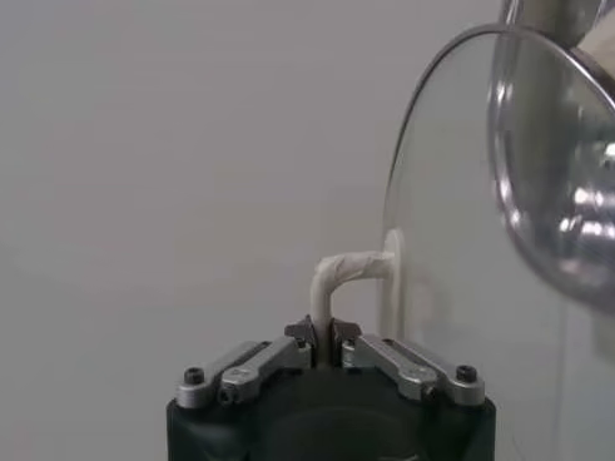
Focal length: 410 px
The z-distance from the camera to the point at <227, 97> is 544 millimeters.
The camera is separated from the point at <246, 216> by 549 millimeters.
The distance of the point at <246, 216> from the point at <227, 97> is about 159 millimeters.
The depth of the point at <207, 186> is 546 millimeters.
The real-world distance between the point at <82, 137> and the point at <169, 77> is approximately 142 millimeters.
The 3D distance between the point at <239, 60> and the point at <207, 186> comes to 171 millimeters.
The depth of the point at <239, 60> is 542 millimeters.
